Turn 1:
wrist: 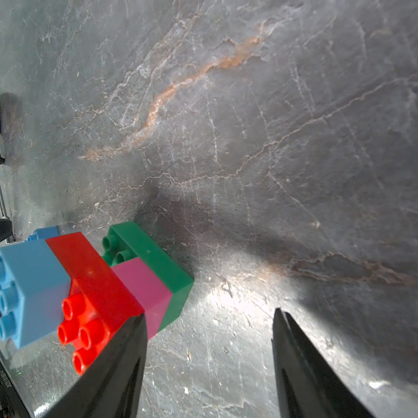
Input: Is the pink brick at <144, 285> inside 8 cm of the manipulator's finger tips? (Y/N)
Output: Y.
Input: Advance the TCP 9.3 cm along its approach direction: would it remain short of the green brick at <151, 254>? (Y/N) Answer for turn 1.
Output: N.
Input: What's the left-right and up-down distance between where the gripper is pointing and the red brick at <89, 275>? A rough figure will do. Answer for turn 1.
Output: Left by 6 cm / up by 1 cm.
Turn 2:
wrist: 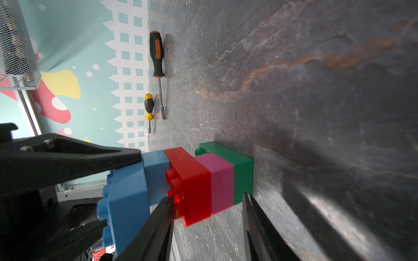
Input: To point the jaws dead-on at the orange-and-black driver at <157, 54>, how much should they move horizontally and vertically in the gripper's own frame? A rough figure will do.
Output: Left by 12 cm / up by 8 cm.
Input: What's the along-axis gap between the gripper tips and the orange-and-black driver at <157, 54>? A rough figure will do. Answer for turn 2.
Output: 31 cm.
